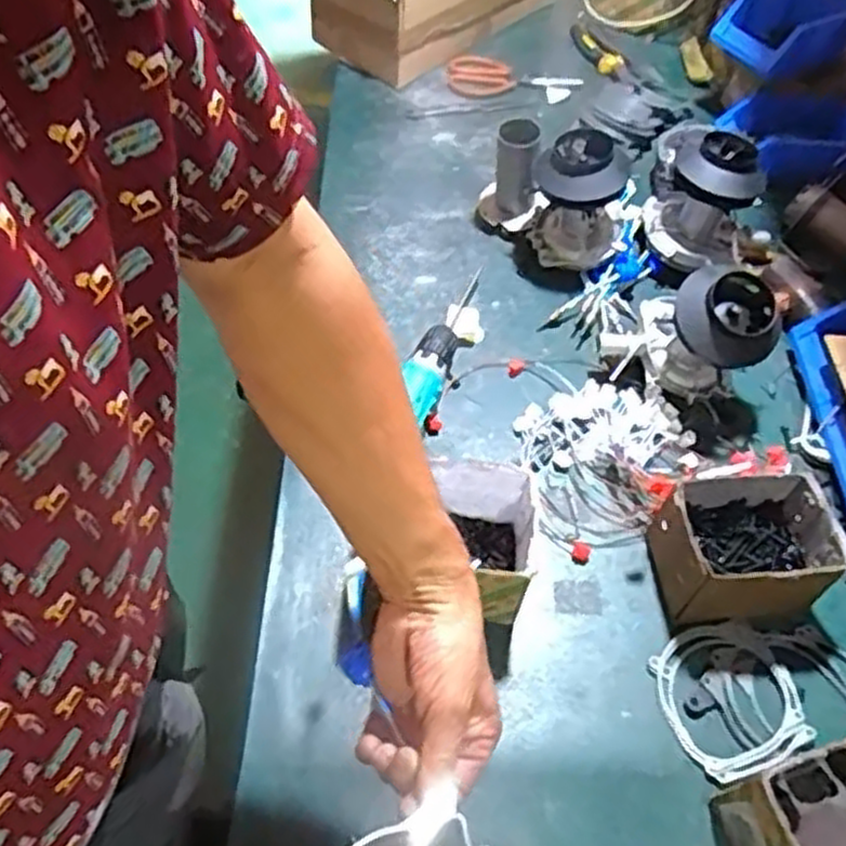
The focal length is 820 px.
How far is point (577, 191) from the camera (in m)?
0.927
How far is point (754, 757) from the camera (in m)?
0.710
